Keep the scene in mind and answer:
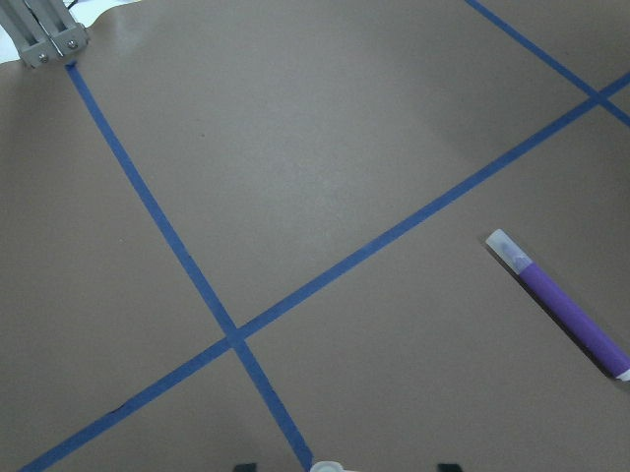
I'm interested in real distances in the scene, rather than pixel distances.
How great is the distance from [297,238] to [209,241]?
0.244 feet

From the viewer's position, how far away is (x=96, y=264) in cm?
38.0

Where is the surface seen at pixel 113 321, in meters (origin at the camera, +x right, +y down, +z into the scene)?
(-0.157, 0.065, 0.357)

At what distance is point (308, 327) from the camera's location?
0.345 meters

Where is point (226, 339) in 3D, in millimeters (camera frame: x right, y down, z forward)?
(-66, 77, 345)

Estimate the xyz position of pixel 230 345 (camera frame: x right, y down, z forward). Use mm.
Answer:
(-63, 81, 343)

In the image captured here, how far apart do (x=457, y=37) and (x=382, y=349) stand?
0.334m

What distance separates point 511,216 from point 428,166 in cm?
8.1

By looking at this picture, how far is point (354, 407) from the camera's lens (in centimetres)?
31.8

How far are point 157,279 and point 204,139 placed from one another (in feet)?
0.470

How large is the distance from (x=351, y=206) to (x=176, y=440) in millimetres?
222

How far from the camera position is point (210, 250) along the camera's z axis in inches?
14.94

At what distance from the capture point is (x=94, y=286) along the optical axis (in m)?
0.371

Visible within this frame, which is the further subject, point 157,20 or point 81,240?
point 157,20

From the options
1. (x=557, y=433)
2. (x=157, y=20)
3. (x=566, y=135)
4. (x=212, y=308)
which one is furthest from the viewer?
(x=157, y=20)

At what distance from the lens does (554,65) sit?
17.57 inches

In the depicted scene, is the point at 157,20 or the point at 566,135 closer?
the point at 566,135

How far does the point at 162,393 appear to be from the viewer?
12.99 inches

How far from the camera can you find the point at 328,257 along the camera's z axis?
1.214ft

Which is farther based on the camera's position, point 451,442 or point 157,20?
point 157,20

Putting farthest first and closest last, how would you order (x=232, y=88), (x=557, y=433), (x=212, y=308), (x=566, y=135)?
1. (x=232, y=88)
2. (x=566, y=135)
3. (x=212, y=308)
4. (x=557, y=433)

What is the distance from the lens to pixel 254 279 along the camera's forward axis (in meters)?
0.365

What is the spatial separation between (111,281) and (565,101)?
1.427 ft
